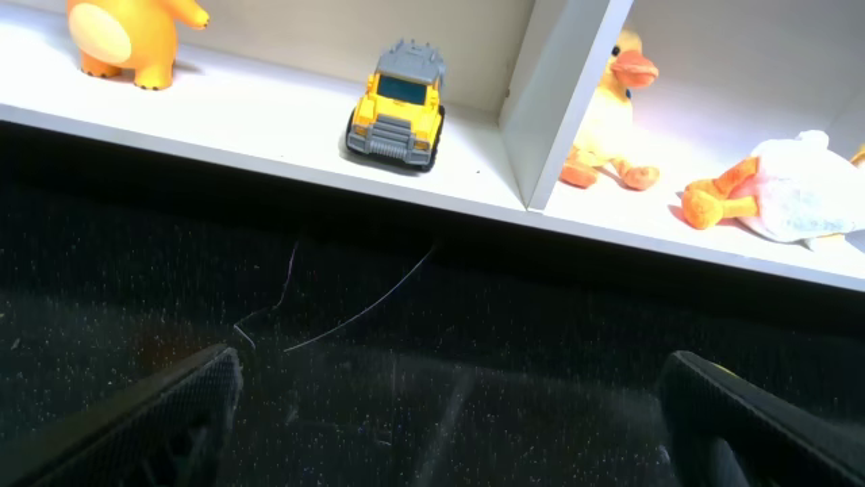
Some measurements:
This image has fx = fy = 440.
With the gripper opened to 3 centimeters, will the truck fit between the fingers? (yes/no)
no

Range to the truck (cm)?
27.9 centimeters

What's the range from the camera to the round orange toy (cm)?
29.3 centimeters

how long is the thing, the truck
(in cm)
7.7 centimeters

